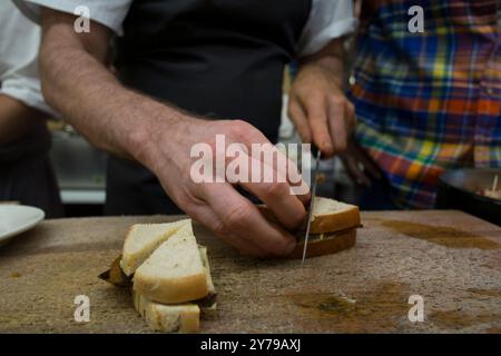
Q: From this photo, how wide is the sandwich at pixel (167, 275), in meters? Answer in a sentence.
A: A gripper closing on the sandwich at pixel (167, 275) needs an opening of about 0.111 m.
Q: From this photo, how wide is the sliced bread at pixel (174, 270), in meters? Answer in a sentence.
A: A gripper closing on the sliced bread at pixel (174, 270) needs an opening of about 0.070 m.
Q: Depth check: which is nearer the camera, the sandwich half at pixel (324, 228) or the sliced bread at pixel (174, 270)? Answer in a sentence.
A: Comparing the sandwich half at pixel (324, 228) with the sliced bread at pixel (174, 270), the nearer to the camera is the sliced bread.
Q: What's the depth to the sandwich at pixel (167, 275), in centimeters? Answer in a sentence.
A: From the viewpoint of this photo, the sandwich at pixel (167, 275) is 71.8 cm away.
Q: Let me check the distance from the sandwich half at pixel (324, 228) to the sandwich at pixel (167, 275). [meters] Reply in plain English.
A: Straight-line distance, the sandwich half at pixel (324, 228) to the sandwich at pixel (167, 275): 0.232 m.
